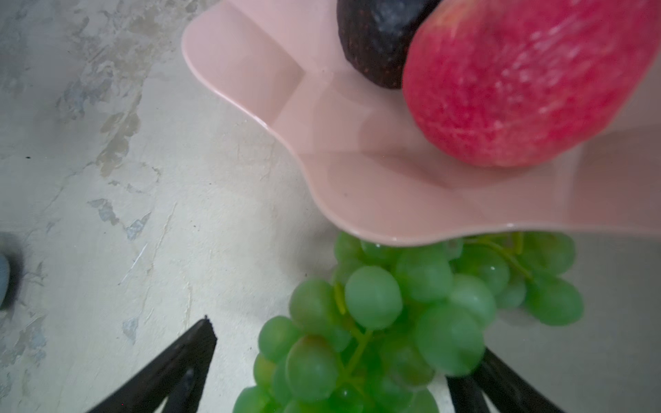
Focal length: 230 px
> Seen by the camera, which item is not farther right, the avocado seen at (377, 24) or the red fruit seen at (522, 73)?
the avocado
> If the red fruit seen at (522, 73) rolls and bumps the avocado seen at (377, 24), does the avocado seen at (377, 24) get pushed left or right as the camera sees it?
left
> Would it be accurate to say the avocado seen at (377, 24) is farther from the camera than the red fruit seen at (522, 73)?
yes
